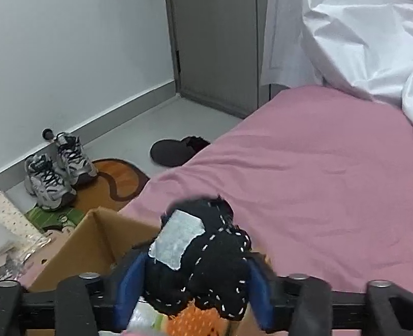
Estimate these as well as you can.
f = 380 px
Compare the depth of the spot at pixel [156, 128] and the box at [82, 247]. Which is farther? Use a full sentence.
Checking the spot at pixel [156, 128] against the box at [82, 247], the farther from the camera turns out to be the spot at pixel [156, 128].
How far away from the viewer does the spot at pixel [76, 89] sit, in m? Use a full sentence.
The distance from the camera to the spot at pixel [76, 89] comes out to 1.36 m.
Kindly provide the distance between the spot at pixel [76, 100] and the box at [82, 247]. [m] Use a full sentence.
distance from the spot at pixel [76, 100] to the box at [82, 247] is roughly 1.20 m
